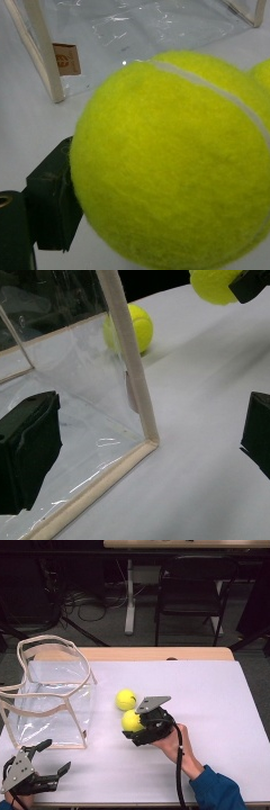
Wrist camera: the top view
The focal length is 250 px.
Question: Give me the depth of the surface at column 29, row 115.
Answer: 8.9 in

Question: How much more remote from the camera is the surface at column 141, row 45 than the surface at column 13, row 185?
Answer: 3.1 in

Question: how far the surface at column 8, row 205 from the surface at column 59, row 240
Answer: 0.7 in

Question: What's the 3D distance the surface at column 29, row 115 to the surface at column 47, row 244?
Answer: 6.8 in

Question: Estimate the distance that separates the surface at column 13, row 185 and the surface at column 141, row 45.
Answer: 7.3 in

Question: Tell me how far into the scene the surface at column 42, row 170 sits, measured from the camera.
Answer: 2.9 in

Question: In this image, is the surface at column 47, row 244 over 1 in away from the camera? (yes/no)
Answer: yes

